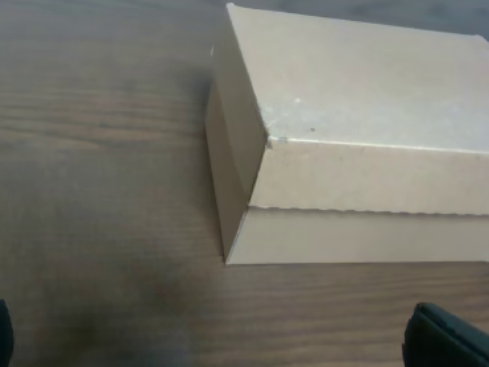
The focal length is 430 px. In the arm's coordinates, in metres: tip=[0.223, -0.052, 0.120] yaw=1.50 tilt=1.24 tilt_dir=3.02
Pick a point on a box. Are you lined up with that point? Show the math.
Box: pixel (397, 153)
Spot straight below the gripper: below the picture
Offset right in the picture ≈ 0.094 m
Offset up in the picture ≈ 0.103 m
Picture right, in the arm's axes = (cos(yaw), sin(yaw)) = (cos(1.50), sin(1.50)) = (0.071, 0.997)
Picture up, in the arm's axes = (-sin(yaw), cos(yaw)) = (-0.997, 0.071)
Move = offset right × picture right + offset up × picture up = 0.094 × (0.071, 0.997) + 0.103 × (-0.997, 0.071) = (-0.096, 0.101) m
Goal = tip + move = (0.223, -0.052) + (-0.096, 0.101) = (0.127, 0.049) m
Distance to move = √((-0.096)² + 0.101²) = 0.139 m
Lined up (within 0.02 m)? 0.139 ≥ 0.02, so no
